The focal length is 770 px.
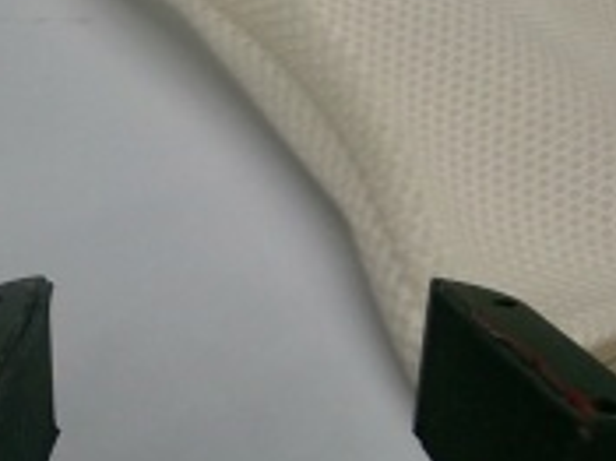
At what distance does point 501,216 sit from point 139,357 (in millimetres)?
107

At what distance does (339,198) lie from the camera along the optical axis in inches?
8.04

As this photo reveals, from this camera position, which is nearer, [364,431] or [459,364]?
[459,364]

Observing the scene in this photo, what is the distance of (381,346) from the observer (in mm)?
187

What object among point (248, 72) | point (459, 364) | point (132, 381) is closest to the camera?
point (459, 364)

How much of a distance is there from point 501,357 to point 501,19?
19.5cm

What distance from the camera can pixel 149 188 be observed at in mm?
198

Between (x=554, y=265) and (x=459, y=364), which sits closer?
(x=459, y=364)

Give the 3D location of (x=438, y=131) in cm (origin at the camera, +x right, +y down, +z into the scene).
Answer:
(3.5, -2.7, 22.9)

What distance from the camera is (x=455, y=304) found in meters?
0.098

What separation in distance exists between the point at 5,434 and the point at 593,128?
0.213 m

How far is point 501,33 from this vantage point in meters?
0.256

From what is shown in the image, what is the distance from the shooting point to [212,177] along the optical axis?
0.206 meters

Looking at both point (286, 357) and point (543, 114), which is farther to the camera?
point (543, 114)

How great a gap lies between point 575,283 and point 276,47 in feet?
0.331

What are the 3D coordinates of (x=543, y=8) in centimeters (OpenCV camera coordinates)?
(7.7, -7.3, 28.1)

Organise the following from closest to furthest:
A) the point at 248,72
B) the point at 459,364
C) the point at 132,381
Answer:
the point at 459,364, the point at 132,381, the point at 248,72

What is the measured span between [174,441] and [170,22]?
0.142 m

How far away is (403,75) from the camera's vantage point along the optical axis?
9.17 inches

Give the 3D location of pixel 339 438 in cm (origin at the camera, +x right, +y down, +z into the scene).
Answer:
(0.7, 4.6, 16.8)

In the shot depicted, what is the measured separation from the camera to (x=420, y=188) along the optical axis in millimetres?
214

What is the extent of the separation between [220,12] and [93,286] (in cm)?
9.3

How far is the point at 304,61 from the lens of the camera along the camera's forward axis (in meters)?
0.221
